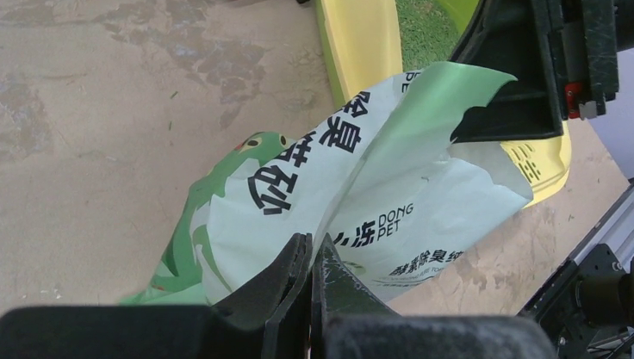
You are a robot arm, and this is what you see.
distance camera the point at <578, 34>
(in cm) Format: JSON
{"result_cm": 15.3}

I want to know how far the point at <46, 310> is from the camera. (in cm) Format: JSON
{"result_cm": 3.4}

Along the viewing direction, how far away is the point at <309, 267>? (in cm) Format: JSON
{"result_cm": 10.4}

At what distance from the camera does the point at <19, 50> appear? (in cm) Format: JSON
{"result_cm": 34.7}

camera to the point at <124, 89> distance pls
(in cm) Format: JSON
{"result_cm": 36.9}

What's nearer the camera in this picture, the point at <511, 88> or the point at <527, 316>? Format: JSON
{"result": "point at <511, 88>"}

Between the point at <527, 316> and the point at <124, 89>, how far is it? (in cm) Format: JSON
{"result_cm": 52.8}

